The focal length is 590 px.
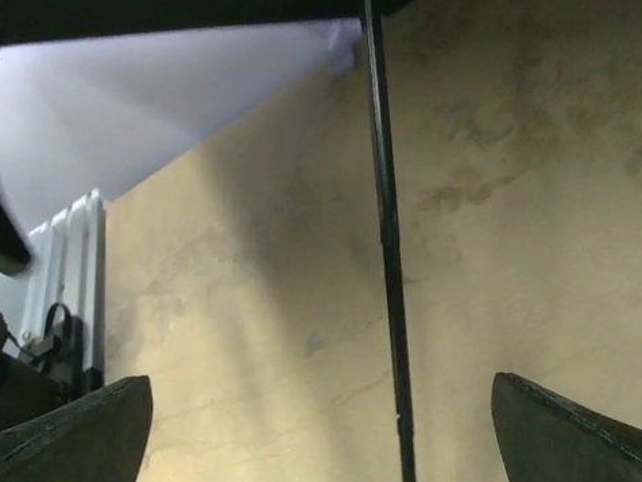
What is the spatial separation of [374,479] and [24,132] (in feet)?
1.716

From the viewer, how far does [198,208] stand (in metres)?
0.576

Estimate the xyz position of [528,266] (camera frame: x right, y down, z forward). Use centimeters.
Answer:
(12.6, 1.5, 35.5)

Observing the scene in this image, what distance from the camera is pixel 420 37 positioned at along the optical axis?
1.869 ft

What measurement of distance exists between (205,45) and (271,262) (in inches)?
10.90

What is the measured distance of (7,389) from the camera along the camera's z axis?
42.9 cm

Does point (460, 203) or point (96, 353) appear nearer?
point (460, 203)

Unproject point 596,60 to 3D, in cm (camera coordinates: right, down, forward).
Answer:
(20.8, -13.6, 43.2)

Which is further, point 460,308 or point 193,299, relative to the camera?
point 193,299

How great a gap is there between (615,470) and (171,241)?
512 millimetres

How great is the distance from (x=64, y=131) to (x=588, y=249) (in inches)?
21.32

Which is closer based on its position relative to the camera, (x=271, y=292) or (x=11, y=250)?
(x=11, y=250)

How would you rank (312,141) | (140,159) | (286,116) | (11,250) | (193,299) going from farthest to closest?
(140,159) → (286,116) → (312,141) → (193,299) → (11,250)

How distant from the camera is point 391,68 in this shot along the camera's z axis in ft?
1.847

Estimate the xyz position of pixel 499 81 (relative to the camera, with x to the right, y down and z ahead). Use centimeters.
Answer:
(14.6, -13.0, 47.1)

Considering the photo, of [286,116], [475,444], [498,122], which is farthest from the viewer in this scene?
[286,116]

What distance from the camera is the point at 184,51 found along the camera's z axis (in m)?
0.613

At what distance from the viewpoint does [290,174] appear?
0.536 metres

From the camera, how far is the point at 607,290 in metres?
0.321

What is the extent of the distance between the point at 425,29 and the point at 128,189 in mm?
390

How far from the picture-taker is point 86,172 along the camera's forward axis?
0.675 meters

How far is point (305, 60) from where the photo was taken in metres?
0.651

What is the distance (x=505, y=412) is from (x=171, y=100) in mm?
583
